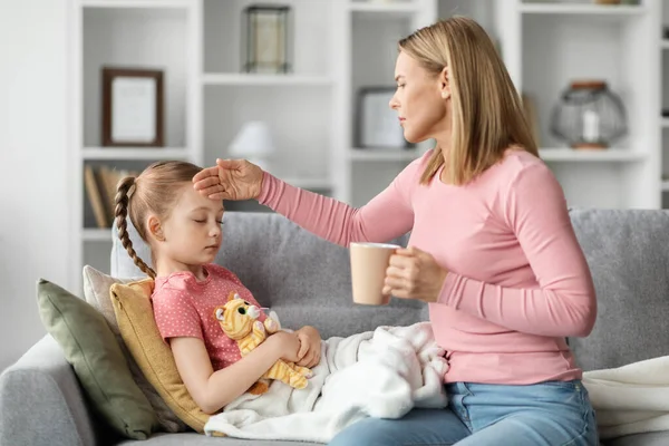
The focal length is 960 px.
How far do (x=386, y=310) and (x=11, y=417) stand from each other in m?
0.96

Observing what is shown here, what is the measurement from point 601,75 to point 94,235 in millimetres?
2486

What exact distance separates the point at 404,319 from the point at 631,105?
254 centimetres

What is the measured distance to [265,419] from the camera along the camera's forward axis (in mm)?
1931

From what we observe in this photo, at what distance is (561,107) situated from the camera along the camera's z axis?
4508 millimetres

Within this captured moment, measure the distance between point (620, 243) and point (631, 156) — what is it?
81.3 inches

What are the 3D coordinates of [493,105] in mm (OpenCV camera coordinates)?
(285, -211, 1727)

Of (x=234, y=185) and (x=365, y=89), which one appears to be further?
(x=365, y=89)

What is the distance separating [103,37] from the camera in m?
4.32

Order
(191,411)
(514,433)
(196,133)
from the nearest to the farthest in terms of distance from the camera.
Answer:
(514,433) → (191,411) → (196,133)

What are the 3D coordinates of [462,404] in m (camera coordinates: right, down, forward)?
(0.24, 0.34, 1.79)

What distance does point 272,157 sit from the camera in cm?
442

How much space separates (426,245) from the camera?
1811 mm

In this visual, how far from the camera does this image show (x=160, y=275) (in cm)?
209

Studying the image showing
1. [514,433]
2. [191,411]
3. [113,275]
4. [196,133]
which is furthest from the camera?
[196,133]

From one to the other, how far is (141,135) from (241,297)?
2174 millimetres

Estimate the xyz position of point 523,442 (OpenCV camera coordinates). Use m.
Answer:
(0.32, 0.37, 1.61)

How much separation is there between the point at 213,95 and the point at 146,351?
258 centimetres

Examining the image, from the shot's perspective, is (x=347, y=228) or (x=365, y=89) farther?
(x=365, y=89)

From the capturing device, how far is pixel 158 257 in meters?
2.10

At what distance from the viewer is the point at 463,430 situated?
177 cm

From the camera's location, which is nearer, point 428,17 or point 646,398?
point 646,398

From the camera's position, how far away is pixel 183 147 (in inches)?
173
